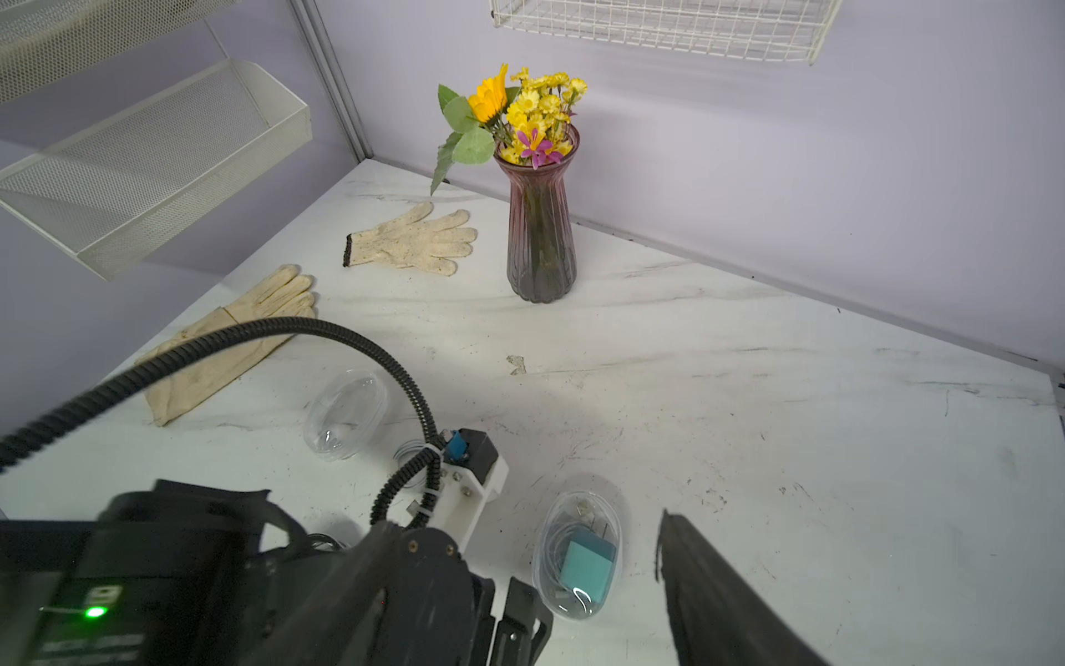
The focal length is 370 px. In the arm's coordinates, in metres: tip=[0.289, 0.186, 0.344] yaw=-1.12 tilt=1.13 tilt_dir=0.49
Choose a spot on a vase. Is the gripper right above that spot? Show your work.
Vase: at (541, 265)
Where the gripper would land: (550, 614)
Gap right in the picture: about 0.000 m
Gap up in the picture: about 0.356 m
Picture right, in the arm's axes = (cos(yaw), sin(yaw)) = (cos(-1.12), sin(-1.12)) = (0.436, -0.900)
Picture up, in the arm's axes = (-sin(yaw), cos(yaw)) = (0.900, 0.436)
Move = gap right * picture right + gap up * picture up = 0.000 * (0.436, -0.900) + 0.356 * (0.900, 0.436) = (0.320, 0.155) m
Target = tip + move = (0.289, 0.186) + (0.320, 0.155) = (0.609, 0.341) m
Distance to move = sqrt(0.320^2 + 0.155^2) = 0.356 m
Lined up (within 0.02 m)? 0.356 >= 0.02, so no
